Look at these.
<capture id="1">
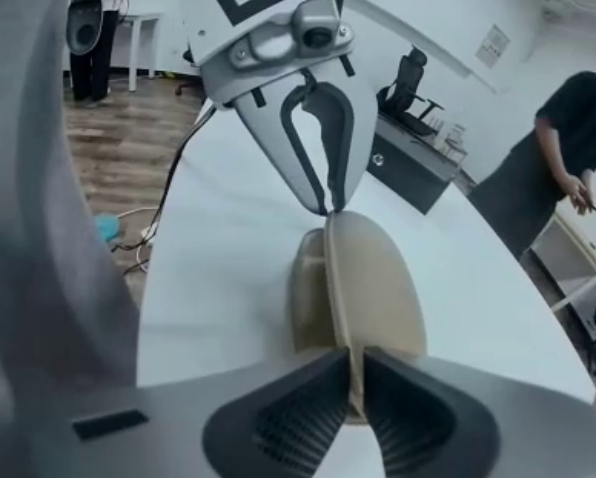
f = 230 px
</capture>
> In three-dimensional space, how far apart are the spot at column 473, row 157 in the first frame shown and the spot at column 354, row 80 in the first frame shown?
434.0 cm.
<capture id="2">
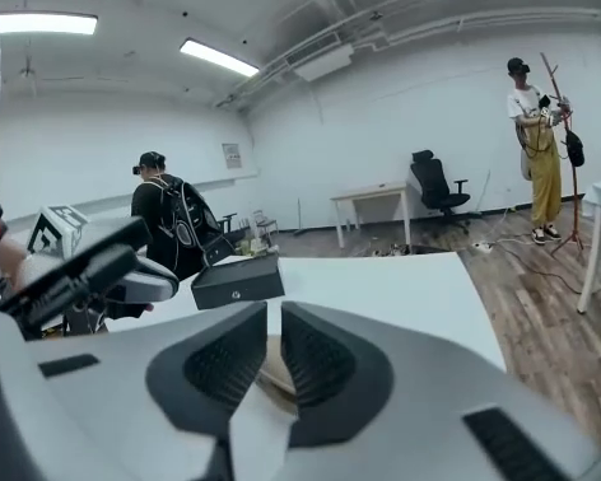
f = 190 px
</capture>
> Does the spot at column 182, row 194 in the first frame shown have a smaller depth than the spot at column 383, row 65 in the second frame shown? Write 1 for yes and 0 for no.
1
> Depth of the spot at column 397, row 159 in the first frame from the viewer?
35.8 cm.
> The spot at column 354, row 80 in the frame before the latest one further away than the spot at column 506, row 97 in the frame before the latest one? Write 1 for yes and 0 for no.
0
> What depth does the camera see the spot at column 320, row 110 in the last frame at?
315.3 cm.
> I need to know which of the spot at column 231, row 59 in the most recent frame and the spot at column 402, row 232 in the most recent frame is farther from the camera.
The spot at column 402, row 232 in the most recent frame.
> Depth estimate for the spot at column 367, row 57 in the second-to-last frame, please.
242.9 cm.
